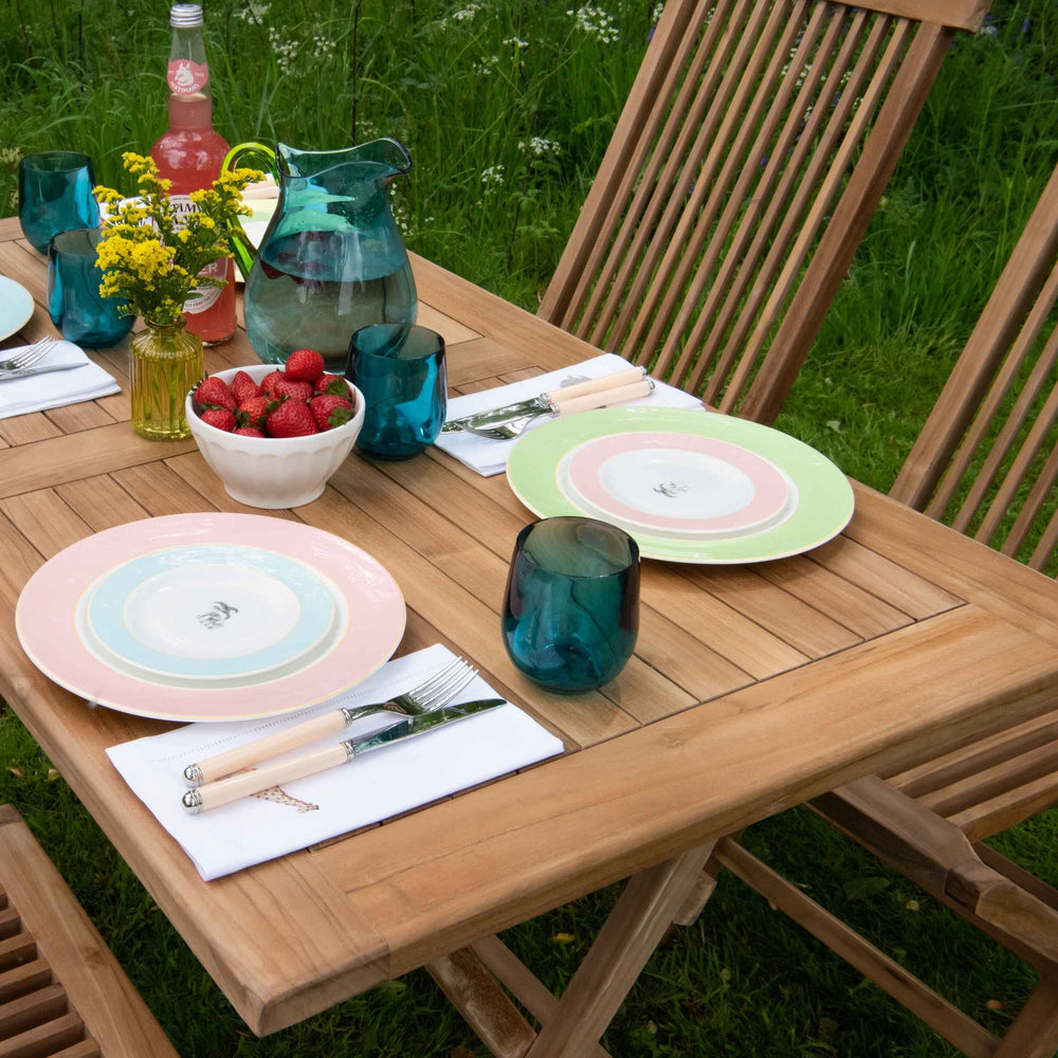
Query: Can you estimate how far the plate with animal motif at pixel (189,615) is from the silver knife at pixel (327,755)? Roughly is fine. Tell me briefly.
Result: About 0.2m apart.
Query: Which has more distance from the camera: the silver knife at pixel (327,755) or the green dinner plate at pixel (751,436)? Tell me briefly.
Result: The green dinner plate, it's more distant.
Query: Along whichever side is longest, how long is the plate with animal motif at pixel (189,615)? Roughly is fine. Tell me briefly.
Result: 0.3m end to end.
Query: Which is the bigger of the two objects in reality, the silver knife at pixel (327,755) or the green dinner plate at pixel (751,436)? Tell me briefly.
Result: The green dinner plate is bigger.
